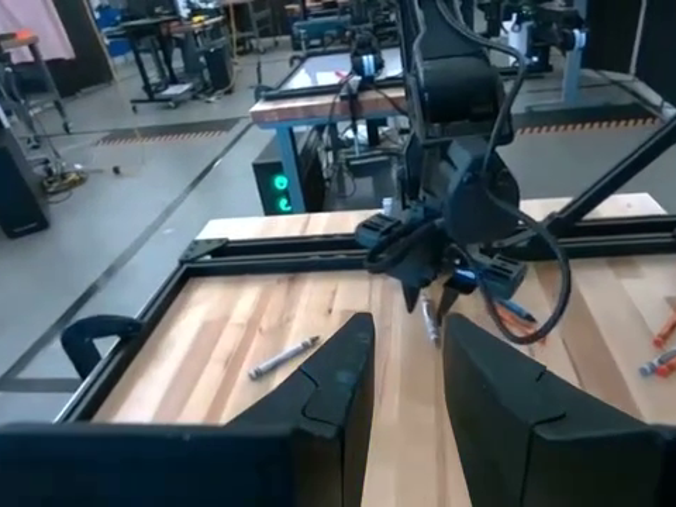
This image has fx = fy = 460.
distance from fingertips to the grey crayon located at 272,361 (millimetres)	427
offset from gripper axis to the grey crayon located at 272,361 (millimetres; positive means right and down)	-120, 226
